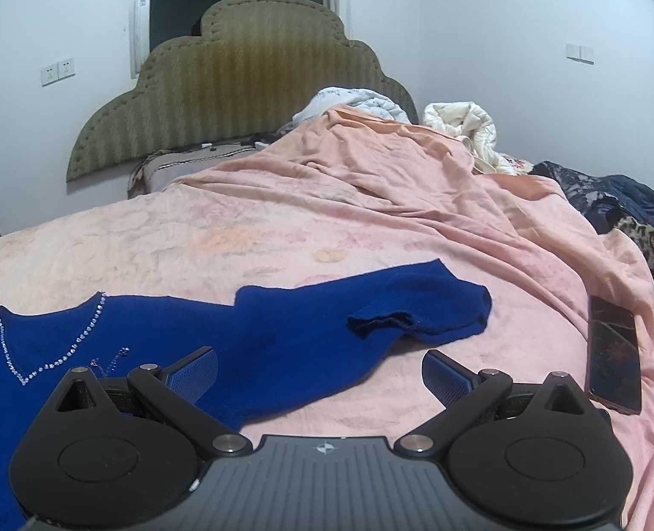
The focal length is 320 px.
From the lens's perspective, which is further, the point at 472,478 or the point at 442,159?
the point at 442,159

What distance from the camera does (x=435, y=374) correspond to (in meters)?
0.113

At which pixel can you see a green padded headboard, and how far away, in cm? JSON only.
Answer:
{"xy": [242, 78], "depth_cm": 132.4}

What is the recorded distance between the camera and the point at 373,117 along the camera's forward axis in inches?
28.57

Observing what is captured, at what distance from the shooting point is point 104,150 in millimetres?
1095

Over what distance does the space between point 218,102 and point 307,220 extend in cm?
121.4

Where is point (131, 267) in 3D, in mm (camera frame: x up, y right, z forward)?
(-1, -266, 377)

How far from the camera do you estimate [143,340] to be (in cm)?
26.0

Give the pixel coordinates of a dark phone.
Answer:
(613,356)

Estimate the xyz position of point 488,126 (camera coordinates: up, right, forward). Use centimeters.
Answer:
(36.7, 42.2, 69.8)

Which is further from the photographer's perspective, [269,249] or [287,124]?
[287,124]

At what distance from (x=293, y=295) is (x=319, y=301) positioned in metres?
0.027

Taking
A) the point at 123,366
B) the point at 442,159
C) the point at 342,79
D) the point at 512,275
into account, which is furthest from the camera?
the point at 342,79

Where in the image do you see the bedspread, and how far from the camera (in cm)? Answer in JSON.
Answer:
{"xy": [285, 228], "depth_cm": 45.0}

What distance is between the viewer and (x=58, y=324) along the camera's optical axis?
26.5 centimetres

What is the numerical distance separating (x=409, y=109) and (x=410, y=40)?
54.3cm

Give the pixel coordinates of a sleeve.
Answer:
[417,309]

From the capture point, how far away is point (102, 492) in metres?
0.033

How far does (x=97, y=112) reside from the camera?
1.003 m

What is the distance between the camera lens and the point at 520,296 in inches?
12.11

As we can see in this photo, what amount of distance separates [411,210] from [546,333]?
0.261 meters
